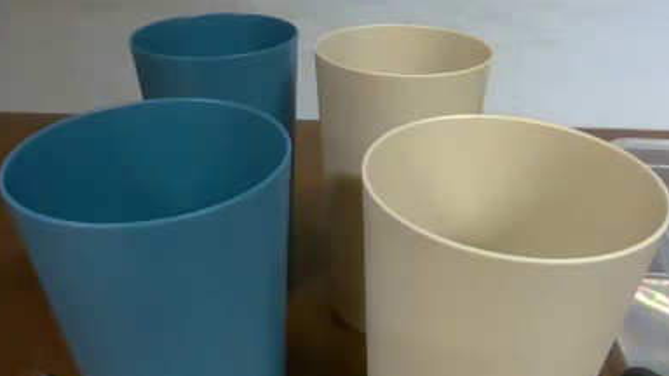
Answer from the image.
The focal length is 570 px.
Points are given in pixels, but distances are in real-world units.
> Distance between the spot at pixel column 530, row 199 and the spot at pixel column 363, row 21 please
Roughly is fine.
About 17 in.
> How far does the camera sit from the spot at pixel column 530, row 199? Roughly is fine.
About 8 in.
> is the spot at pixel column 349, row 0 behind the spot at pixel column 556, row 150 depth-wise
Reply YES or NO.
YES.
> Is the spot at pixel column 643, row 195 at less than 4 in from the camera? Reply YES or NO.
NO.
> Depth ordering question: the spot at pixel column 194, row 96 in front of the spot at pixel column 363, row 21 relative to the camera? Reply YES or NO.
YES.
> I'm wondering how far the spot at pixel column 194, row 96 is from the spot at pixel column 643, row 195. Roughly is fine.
About 8 in.
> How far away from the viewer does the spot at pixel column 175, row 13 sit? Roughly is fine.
About 24 in.
